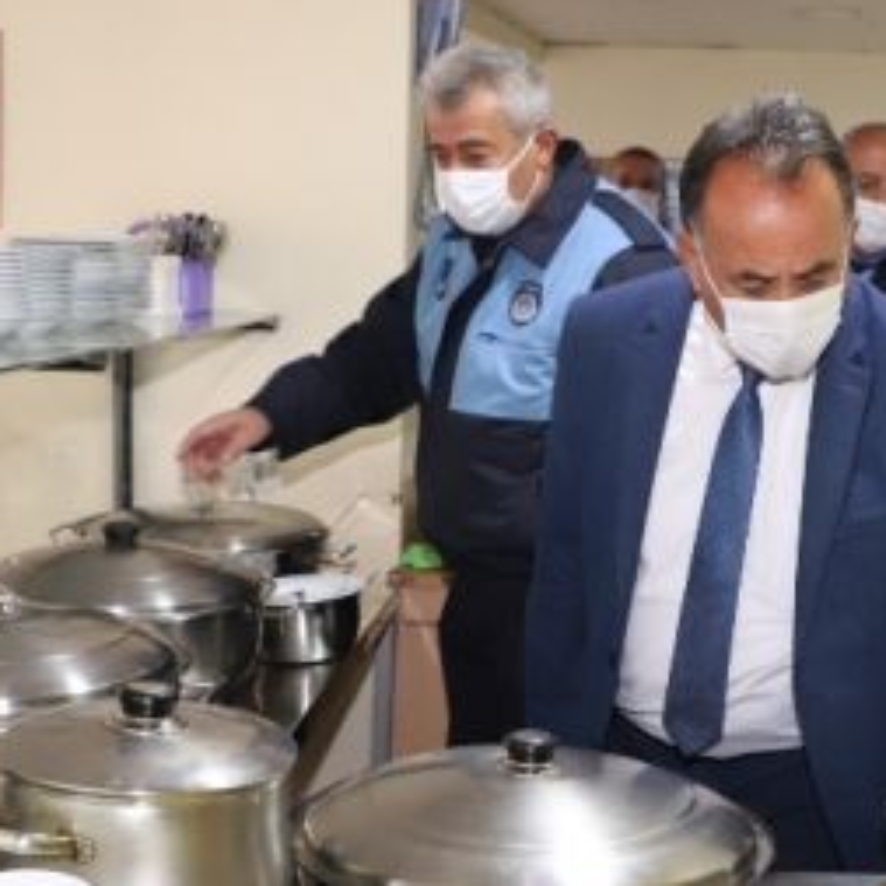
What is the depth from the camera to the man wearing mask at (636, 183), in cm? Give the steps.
Edge pixels: (601, 162), (668, 223)
True span across the view ≈ 39.6 cm
Span in the image = √((668 - 601)² + (223 - 162)²) = 91 px
Focal length ≈ 1610 px
Distance = focal length × true span / span in the image = 1610 × 39.6 / 91 = 700.6 cm
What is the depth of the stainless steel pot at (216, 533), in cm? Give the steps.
Edge pixels: (128, 509), (327, 559)
True span across the view ≈ 31.7 cm
Span in the image = √((327 - 128)² + (559 - 509)²) = 205 px
Distance = focal length × true span / span in the image = 1610 × 31.7 / 205 = 249.0 cm
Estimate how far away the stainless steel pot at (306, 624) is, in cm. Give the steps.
Edge pixels: (262, 617), (361, 617)
True span across the view ≈ 15.0 cm
Span in the image = 361 - 262 = 99 px
Distance = focal length × true span / span in the image = 1610 × 15.0 / 99 = 243.9 cm
